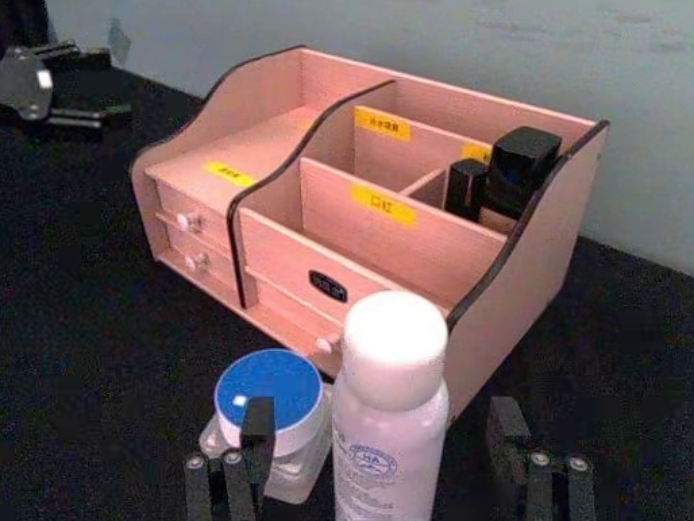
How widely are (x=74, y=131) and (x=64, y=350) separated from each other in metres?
0.165

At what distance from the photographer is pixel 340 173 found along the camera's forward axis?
0.351 meters

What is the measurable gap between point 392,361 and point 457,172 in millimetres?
180

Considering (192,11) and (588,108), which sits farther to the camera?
(192,11)

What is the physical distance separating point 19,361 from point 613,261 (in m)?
0.457

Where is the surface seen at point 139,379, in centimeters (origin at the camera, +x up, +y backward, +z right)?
(-7.7, -34.5, -13.3)

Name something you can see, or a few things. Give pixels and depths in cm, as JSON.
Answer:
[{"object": "blue lid", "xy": [282, 378], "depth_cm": 27.6}, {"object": "tall white-capped white plastic bottle", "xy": [388, 388], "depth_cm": 17.4}]

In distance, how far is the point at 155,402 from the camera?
33.1cm

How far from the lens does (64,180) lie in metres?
0.564

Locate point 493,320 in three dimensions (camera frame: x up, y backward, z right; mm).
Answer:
(-34, -301, 83)

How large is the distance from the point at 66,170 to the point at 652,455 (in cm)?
59.5

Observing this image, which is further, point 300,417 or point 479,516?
point 479,516

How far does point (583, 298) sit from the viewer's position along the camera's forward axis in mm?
404

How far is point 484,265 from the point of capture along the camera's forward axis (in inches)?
11.86

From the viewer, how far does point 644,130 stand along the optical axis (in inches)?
16.07

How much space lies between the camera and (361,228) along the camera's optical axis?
14.08 inches

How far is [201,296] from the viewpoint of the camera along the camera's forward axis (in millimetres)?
411

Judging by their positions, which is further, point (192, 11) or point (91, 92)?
point (91, 92)
